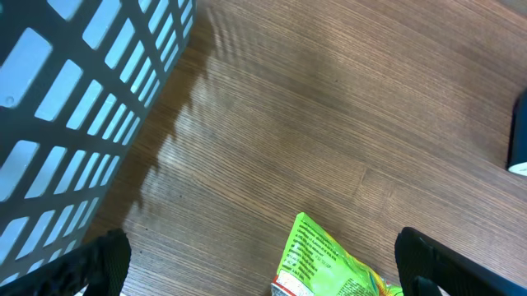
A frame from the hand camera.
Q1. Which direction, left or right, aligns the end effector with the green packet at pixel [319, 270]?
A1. Right

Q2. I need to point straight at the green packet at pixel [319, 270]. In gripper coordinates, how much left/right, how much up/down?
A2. 0.052 meters to the right, 0.141 meters down

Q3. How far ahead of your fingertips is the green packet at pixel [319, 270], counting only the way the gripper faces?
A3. 0.103 meters

